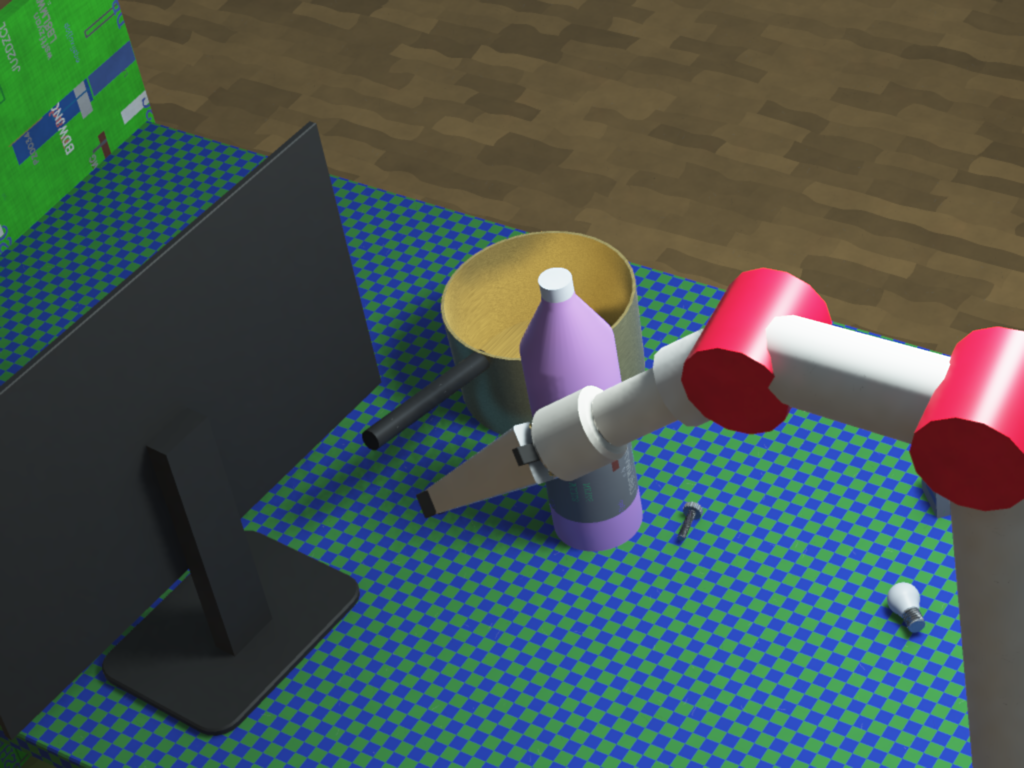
Input: how far away is the point at (x=926, y=743) from the camera in this shot
Tell me briefly.
Output: Around 2.14 metres.
Input: What's the distance to the point at (x=256, y=197) from the camera position? Tell me briefly.
Output: I'd estimate 2.17 metres.
Input: Distance from camera: which is greater, the monitor @ (x=183, y=460) or the point at (x=624, y=244)? Tell me briefly.
Output: The point at (x=624, y=244) is the more distant one.
Input: What is the distance between the camera and the bolt @ (x=691, y=515)? Tell me briefly.
Output: Looks like 2.37 metres.
